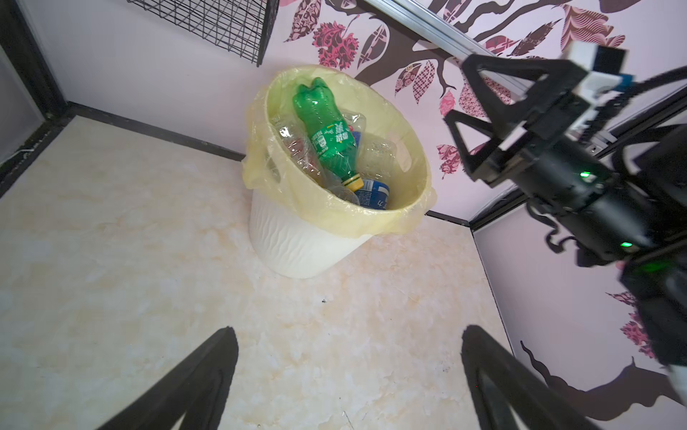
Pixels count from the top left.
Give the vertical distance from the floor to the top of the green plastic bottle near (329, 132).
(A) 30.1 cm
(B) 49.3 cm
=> (A)
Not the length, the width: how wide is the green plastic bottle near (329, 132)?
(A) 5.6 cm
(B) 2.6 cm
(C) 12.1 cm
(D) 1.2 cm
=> (A)
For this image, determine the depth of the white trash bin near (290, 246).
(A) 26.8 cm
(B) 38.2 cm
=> (B)
